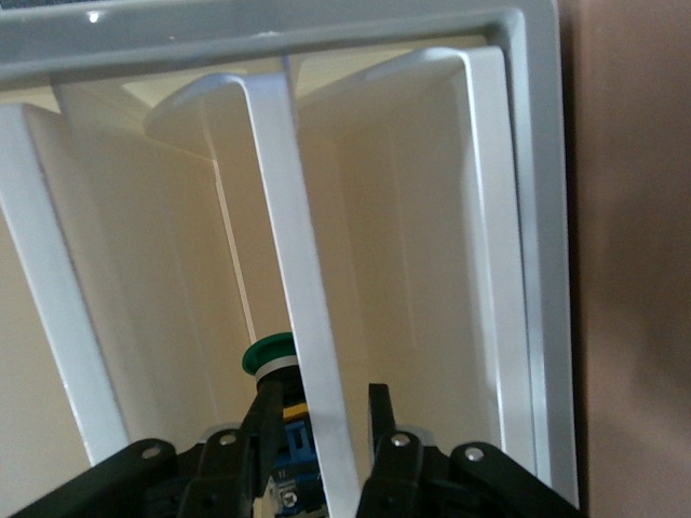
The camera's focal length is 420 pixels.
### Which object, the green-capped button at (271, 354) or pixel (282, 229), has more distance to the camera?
My answer is the green-capped button at (271, 354).

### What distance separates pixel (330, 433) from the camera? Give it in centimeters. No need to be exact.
Around 13 cm.

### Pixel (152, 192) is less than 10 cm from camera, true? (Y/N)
N.

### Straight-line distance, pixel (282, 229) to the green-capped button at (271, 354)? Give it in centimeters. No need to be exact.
I get 10 cm.

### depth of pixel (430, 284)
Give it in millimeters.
Approximately 212 mm.

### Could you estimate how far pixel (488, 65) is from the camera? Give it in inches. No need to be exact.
The camera is 5 in from pixel (488, 65).

